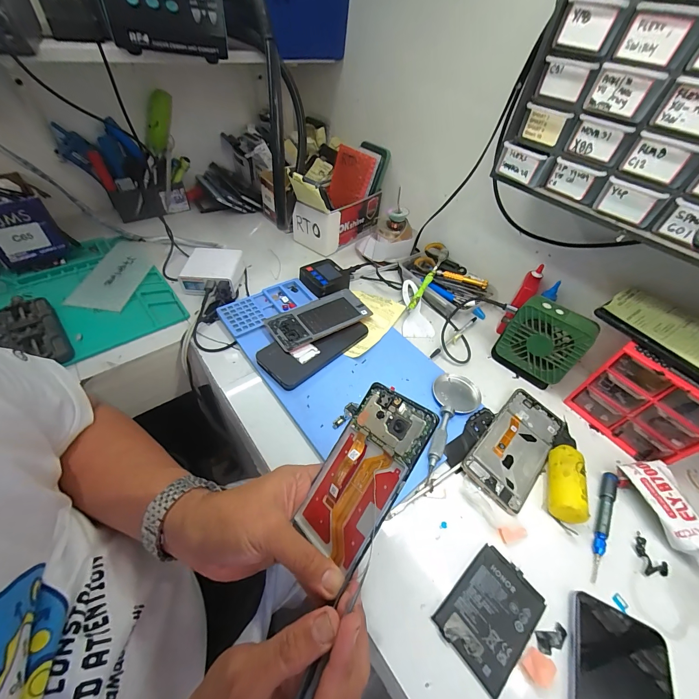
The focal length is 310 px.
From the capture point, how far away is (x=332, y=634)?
0.641 feet

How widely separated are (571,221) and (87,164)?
0.88 metres

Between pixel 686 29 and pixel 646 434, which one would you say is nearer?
pixel 686 29

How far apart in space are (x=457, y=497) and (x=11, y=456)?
402 mm

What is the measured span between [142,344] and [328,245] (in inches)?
14.99

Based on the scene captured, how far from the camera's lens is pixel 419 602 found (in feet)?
0.94

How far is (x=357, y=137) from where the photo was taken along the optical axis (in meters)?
0.83

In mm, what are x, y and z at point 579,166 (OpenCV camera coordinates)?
(236, -189, 319)

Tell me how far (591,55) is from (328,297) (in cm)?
38.9

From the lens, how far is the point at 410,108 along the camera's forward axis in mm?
765

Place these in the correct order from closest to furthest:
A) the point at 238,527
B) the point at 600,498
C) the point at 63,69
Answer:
1. the point at 238,527
2. the point at 600,498
3. the point at 63,69

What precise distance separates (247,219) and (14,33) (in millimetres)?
415

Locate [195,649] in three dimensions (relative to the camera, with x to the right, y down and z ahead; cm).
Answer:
(-15.3, 29.9, 30.9)

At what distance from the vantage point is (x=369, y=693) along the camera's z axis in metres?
0.78

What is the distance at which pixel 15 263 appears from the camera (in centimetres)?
52.5

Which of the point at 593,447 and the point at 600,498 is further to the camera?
the point at 593,447

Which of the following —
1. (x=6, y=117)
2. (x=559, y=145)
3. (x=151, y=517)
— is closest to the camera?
(x=151, y=517)

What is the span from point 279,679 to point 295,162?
0.81m

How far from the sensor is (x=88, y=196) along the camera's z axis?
26.18 inches

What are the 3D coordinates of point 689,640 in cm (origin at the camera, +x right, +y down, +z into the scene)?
(31.2, 26.7, 28.6)

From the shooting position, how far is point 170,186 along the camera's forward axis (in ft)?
2.23

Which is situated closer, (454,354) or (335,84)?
(454,354)

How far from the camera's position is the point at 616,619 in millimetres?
286
